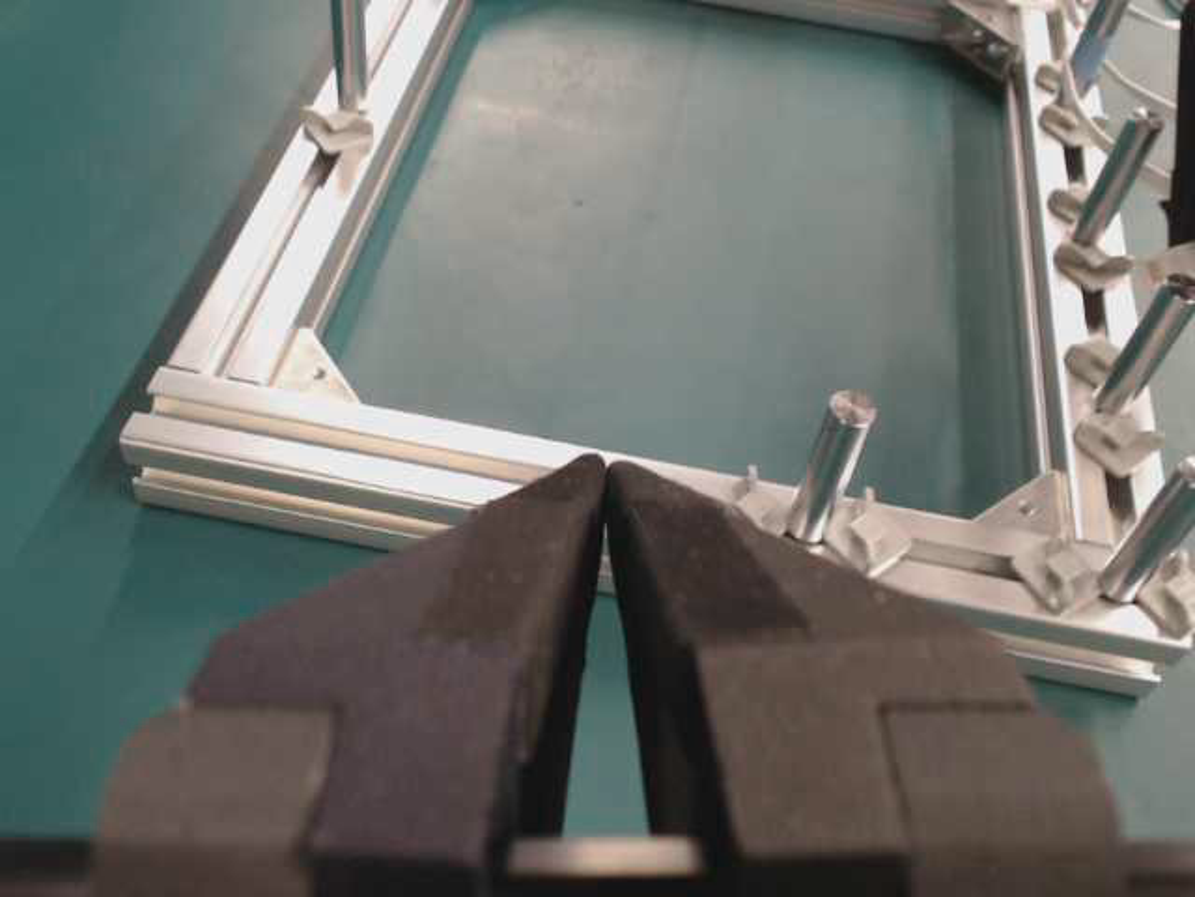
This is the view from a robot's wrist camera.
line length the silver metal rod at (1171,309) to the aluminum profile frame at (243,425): 0.27 m
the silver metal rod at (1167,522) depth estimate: 0.31 m
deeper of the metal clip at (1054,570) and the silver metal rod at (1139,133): The silver metal rod
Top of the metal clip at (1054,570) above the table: 0.03 m
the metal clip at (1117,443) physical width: 0.02 m
